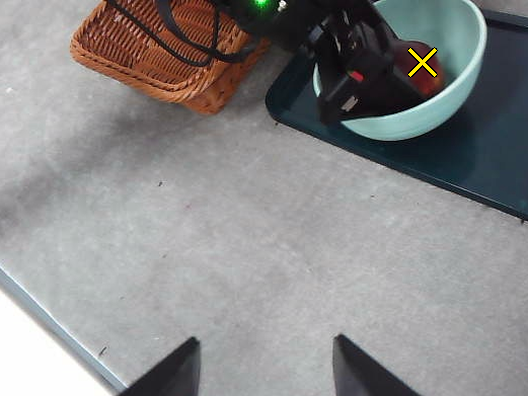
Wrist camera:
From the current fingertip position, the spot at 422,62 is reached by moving 11 cm to the right, 7 cm up and 23 cm forward.
